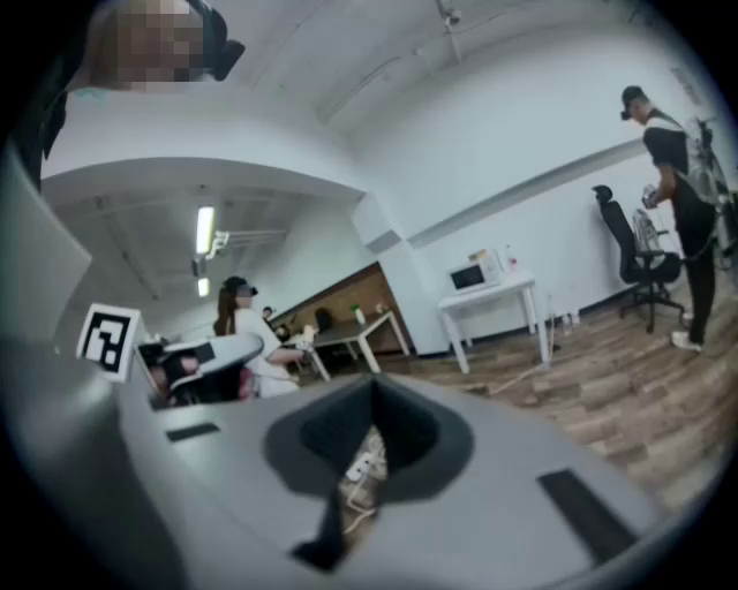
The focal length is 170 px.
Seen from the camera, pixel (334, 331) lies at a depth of 97.1 in.
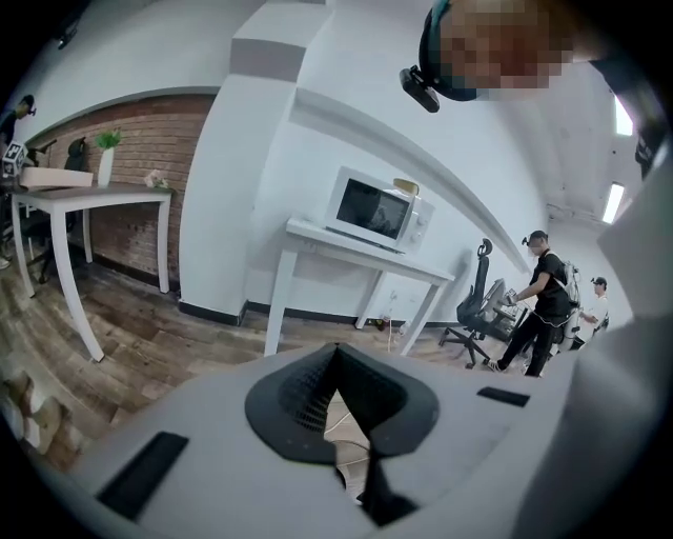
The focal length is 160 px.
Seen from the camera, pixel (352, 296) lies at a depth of 50.0 in.
